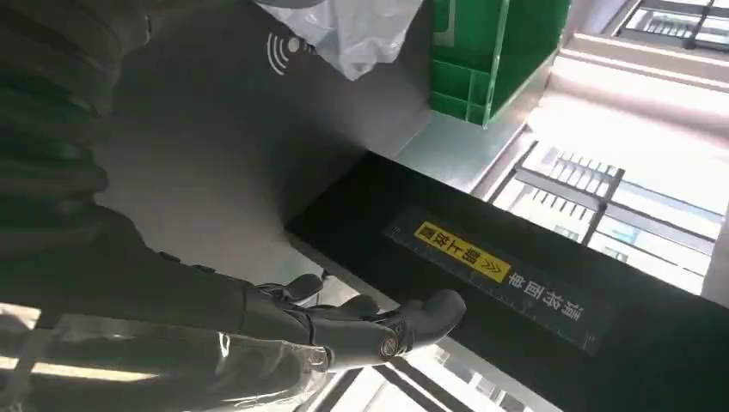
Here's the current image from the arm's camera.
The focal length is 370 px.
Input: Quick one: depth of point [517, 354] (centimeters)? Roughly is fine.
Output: 28 centimetres.
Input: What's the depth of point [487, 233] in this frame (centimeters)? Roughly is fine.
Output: 35 centimetres.
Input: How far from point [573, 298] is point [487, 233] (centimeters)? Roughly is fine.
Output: 9 centimetres.
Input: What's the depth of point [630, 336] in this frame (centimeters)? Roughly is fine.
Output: 27 centimetres.
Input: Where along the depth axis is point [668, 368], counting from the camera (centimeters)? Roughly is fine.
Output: 26 centimetres.
